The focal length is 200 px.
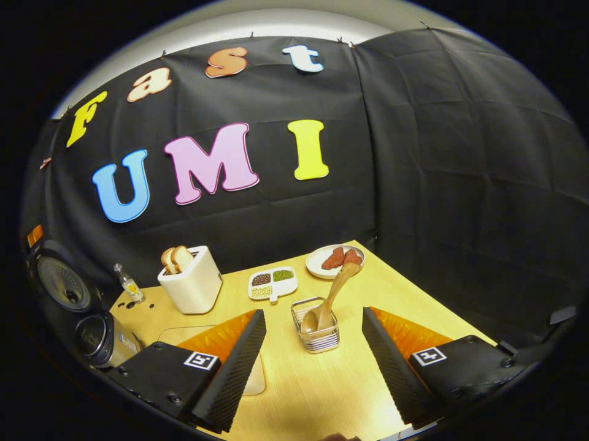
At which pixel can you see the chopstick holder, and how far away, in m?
[316, 334], 0.287 m

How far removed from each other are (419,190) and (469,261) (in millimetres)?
448

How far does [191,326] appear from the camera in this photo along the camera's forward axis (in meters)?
0.430

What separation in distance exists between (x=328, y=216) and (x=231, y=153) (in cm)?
53.8

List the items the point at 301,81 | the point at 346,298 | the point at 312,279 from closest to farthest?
the point at 346,298 → the point at 312,279 → the point at 301,81

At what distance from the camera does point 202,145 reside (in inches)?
26.87

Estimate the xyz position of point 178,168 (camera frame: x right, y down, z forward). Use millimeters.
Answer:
(-472, -241, 670)

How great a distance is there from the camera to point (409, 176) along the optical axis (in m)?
0.796

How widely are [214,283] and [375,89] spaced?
4.244ft

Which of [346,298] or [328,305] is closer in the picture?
[328,305]

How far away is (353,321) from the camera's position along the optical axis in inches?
14.71

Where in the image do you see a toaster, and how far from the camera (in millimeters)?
(190, 285), 458 millimeters

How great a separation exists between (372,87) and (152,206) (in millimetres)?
1278

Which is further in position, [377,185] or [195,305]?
[377,185]

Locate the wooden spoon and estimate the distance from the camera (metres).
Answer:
[329, 300], 0.316 metres

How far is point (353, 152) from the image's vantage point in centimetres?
88.7

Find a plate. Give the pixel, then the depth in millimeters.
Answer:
(316, 263), 656 millimeters

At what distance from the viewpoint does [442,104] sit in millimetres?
534

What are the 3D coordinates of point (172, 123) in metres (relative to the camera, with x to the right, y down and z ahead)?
(-0.532, -0.468, 0.615)

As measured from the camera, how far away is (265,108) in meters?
0.729

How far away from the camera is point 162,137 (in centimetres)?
61.8
